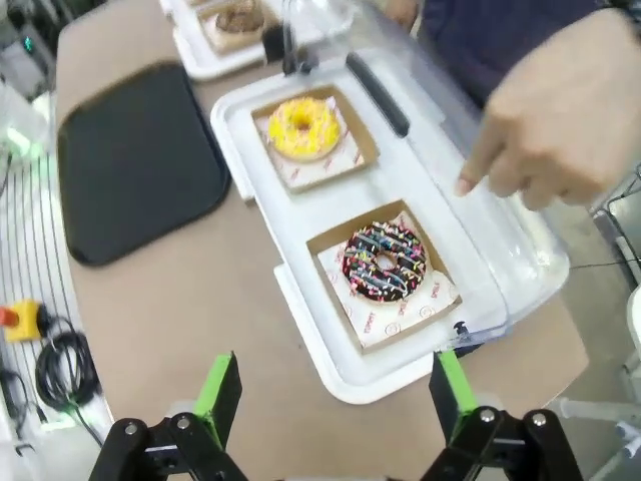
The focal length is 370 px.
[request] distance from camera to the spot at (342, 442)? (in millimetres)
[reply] Approximately 349 mm
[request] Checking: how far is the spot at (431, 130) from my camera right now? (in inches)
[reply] Approximately 17.4 in
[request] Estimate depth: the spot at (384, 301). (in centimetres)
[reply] Approximately 36.6 cm
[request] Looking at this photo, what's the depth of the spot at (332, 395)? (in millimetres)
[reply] Approximately 369 mm
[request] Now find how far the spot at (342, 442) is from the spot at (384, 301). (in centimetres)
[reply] Approximately 15.7 cm
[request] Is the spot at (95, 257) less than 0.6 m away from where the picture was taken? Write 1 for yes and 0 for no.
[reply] 1
